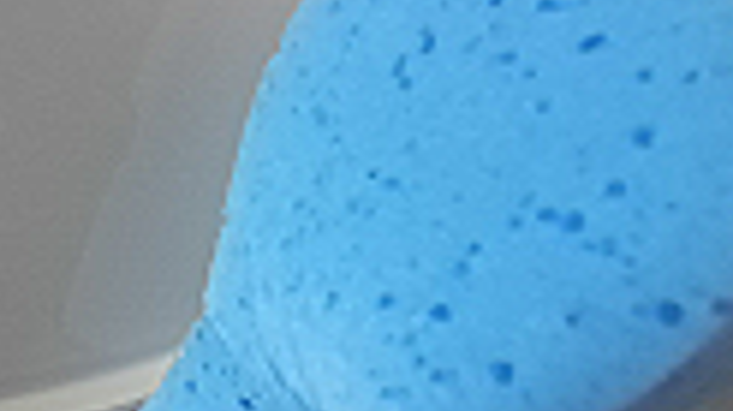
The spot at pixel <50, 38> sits 16 cm from the camera.
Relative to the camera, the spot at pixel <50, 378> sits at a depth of 19 cm.
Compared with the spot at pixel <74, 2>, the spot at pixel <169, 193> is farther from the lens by 3 cm.
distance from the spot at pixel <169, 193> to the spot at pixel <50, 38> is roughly 7 cm
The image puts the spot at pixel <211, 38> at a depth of 19 cm.
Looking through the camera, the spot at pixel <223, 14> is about 19 cm away.
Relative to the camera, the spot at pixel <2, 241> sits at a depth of 17 cm.
